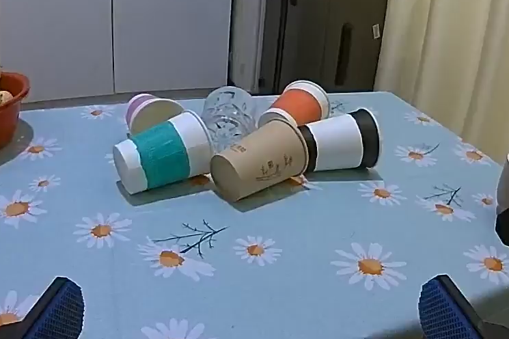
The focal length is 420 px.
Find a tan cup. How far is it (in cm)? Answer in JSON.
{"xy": [269, 155], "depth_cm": 42.6}
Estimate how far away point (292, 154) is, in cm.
43.9
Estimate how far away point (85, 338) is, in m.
0.262
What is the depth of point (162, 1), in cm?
160.8
